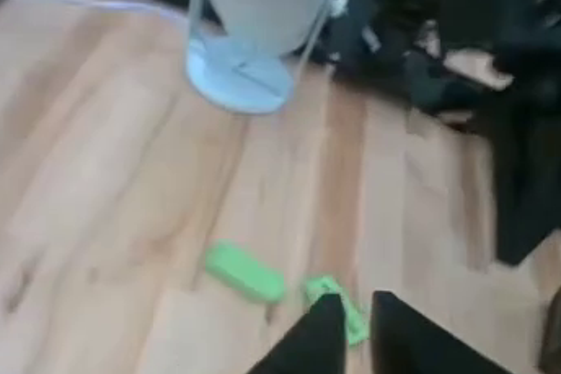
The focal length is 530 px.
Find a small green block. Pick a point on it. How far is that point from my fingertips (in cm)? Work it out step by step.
Where the fingertips would meet: pixel (362, 312), depth ≈ 11.0 cm
Small green block: pixel (232, 265), depth ≈ 37.6 cm
Forward = object depth - fingertip depth = 37.6 - 11.0 = 26.6 cm
Right of the fingertips ≈ -6.7 cm
Down from the fingertips ≈ 1.3 cm
Distance = √(forward² + right² + down²) = √(26.6² + (-6.7)² + 1.3²) = 27.5 cm
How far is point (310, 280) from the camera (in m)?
0.401
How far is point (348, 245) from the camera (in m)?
0.437
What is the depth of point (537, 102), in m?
0.265
